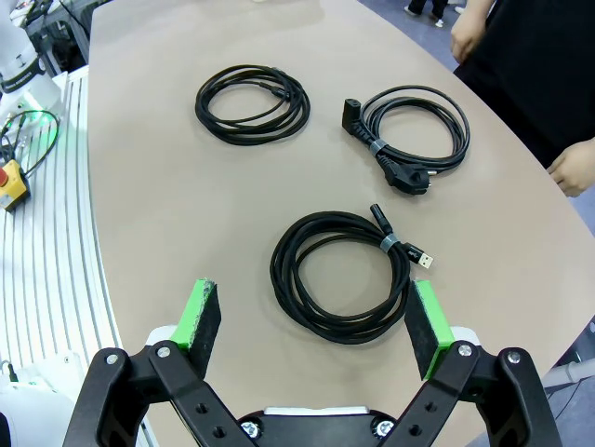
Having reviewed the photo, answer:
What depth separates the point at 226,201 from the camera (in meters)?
0.37

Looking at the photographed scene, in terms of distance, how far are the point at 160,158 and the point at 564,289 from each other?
54.4 centimetres

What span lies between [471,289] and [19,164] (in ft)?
3.08

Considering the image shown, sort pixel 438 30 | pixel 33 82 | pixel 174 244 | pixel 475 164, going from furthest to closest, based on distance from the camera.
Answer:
pixel 438 30, pixel 33 82, pixel 475 164, pixel 174 244

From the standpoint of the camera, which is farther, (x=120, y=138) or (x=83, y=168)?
(x=83, y=168)

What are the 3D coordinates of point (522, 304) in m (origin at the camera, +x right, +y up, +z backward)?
(0.254, -0.083, -0.312)

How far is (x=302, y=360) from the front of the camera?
0.29 meters

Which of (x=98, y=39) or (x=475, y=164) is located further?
(x=98, y=39)

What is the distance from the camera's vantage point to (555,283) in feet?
1.05

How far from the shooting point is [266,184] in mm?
382

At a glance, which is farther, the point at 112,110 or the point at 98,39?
the point at 98,39

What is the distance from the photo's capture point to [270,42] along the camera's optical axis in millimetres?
530

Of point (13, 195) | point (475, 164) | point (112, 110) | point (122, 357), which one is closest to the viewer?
point (122, 357)

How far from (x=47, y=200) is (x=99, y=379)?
0.67 metres

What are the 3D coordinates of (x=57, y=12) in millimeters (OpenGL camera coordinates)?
(-1258, 1139, -1134)

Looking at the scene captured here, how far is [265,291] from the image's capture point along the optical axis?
1.060 ft

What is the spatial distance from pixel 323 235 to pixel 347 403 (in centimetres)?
17.1

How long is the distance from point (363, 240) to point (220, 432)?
0.30 metres

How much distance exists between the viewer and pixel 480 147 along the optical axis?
417 millimetres

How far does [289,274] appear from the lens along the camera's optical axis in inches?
12.29

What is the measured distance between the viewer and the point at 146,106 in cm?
45.4

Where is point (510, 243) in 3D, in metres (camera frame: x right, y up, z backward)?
(0.256, -0.015, -0.347)

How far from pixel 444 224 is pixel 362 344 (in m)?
0.17
